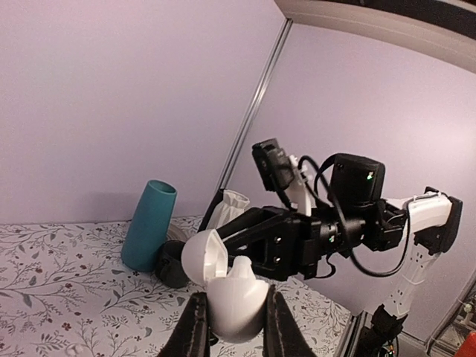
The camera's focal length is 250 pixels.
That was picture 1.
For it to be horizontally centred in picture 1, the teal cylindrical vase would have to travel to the right.
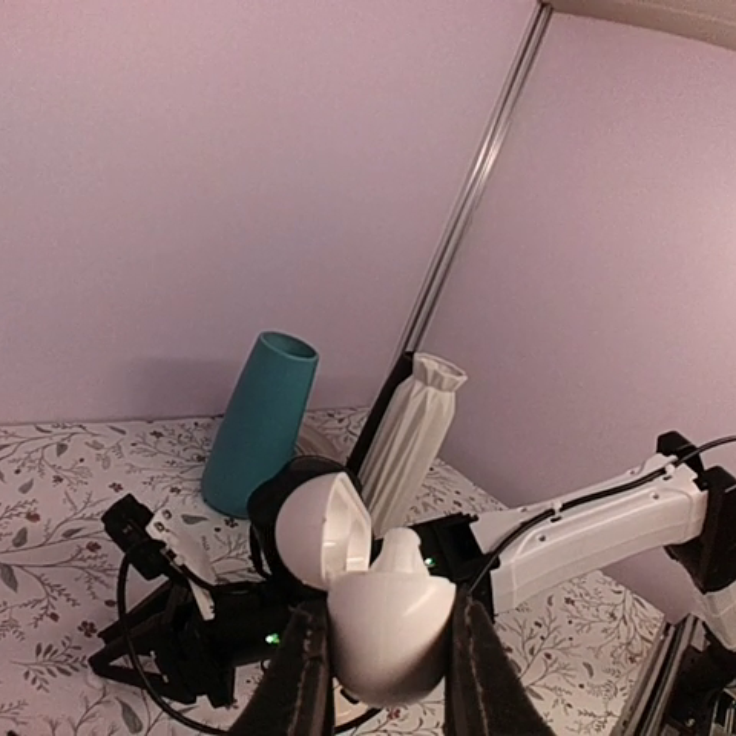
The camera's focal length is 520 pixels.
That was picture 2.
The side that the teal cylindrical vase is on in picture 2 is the left.
